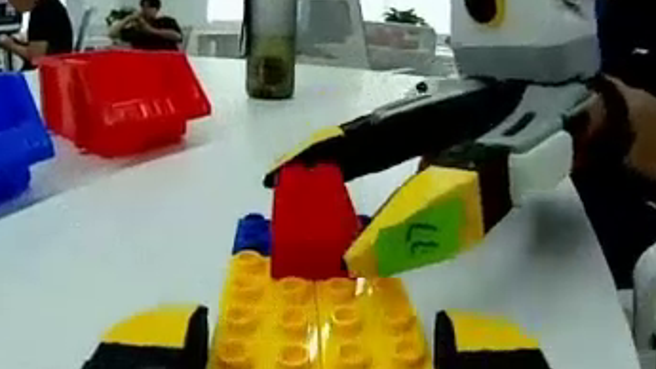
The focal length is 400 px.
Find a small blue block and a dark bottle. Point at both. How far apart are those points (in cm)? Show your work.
Small blue block: pixel (253, 234), depth ≈ 16.1 cm
Dark bottle: pixel (272, 21), depth ≈ 55.3 cm
Difference in the image plane ≈ 19.8 cm
Depth difference = 55.3 - 16.1 = 39.2 cm
Total distance = √(difference in the image plane² + depth difference²) = √(19.8² + 39.2²) = 43.9 cm
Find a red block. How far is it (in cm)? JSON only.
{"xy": [308, 221], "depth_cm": 14.2}
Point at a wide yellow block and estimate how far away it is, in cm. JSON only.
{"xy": [316, 347], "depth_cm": 10.3}
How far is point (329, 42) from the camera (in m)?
1.76
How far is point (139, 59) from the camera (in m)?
0.40
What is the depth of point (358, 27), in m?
1.65
